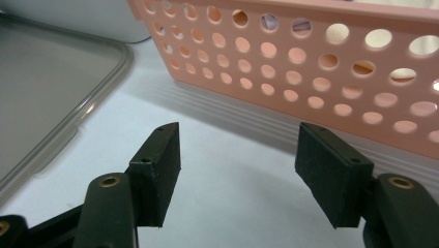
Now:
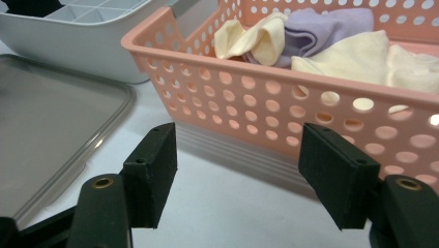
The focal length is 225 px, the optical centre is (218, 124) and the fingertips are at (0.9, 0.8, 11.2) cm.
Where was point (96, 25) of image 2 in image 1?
out of view
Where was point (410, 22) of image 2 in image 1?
out of view
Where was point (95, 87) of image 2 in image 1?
[88, 46]
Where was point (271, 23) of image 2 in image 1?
out of view
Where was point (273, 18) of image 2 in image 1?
out of view
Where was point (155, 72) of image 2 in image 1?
[154, 19]
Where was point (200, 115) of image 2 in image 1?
[206, 73]
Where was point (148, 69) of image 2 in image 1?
[145, 15]
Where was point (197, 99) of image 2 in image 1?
[203, 54]
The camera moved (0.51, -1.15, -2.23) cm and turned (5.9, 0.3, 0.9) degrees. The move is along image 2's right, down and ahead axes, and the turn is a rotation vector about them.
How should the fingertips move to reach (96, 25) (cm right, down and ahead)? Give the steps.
Same point in image 1: out of view, so can't triangulate
Depth ~ 20.3 cm
Right of the camera ~ -11.1 cm
Down from the camera ~ -9.1 cm
Offset = (right, down, depth) - fingertips = (-11.1, -9.1, 20.3) - (0.9, 0.8, 11.2) = (-12.0, -9.9, 9.1) cm
Would the fingertips close on that exact spot? no
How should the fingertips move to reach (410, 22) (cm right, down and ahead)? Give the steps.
Same point in image 1: out of view, so can't triangulate
Depth ~ 23.0 cm
Right of the camera ~ 19.8 cm
Down from the camera ~ -10.6 cm
Offset = (right, down, depth) - fingertips = (19.8, -10.6, 23.0) - (0.9, 0.8, 11.2) = (18.9, -11.4, 11.8) cm
Would the fingertips close on that exact spot? no
